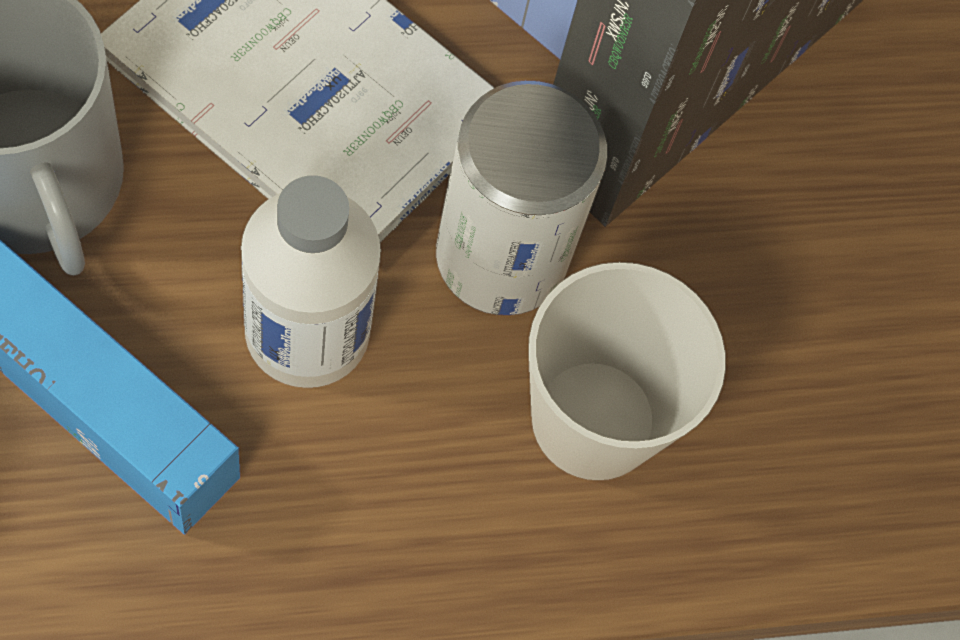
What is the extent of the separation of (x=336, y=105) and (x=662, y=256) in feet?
0.59

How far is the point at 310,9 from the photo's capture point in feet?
3.02

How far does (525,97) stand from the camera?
31.08 inches

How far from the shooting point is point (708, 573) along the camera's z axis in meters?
0.84

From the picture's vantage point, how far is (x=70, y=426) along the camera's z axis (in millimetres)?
821

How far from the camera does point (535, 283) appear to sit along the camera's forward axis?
846mm

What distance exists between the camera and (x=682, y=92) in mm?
813

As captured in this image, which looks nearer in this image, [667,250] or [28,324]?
[28,324]

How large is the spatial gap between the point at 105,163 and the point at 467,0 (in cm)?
22.2

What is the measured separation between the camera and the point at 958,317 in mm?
908

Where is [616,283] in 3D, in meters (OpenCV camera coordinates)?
(0.062, -0.017, 0.811)

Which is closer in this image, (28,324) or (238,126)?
(28,324)

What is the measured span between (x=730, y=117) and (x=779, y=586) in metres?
0.25

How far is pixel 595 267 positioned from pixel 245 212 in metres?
0.19

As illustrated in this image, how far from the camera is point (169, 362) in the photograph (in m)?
0.85

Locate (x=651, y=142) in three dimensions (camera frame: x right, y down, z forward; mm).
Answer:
(81, -83, 841)

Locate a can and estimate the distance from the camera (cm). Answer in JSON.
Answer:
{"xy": [518, 195], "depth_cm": 77.0}

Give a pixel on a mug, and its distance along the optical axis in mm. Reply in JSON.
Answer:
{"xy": [38, 105], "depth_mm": 894}
